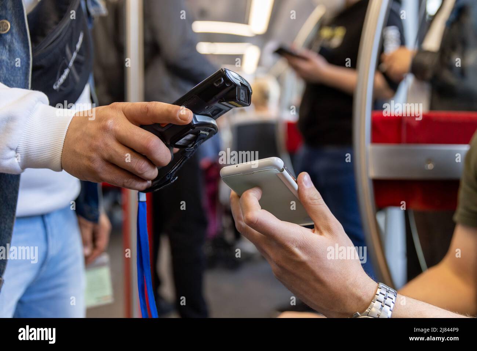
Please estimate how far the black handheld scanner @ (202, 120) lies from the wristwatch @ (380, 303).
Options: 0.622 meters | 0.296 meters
0.296 meters
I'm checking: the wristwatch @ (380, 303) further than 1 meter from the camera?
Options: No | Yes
No
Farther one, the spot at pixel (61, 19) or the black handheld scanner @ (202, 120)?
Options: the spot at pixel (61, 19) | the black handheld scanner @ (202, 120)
the spot at pixel (61, 19)
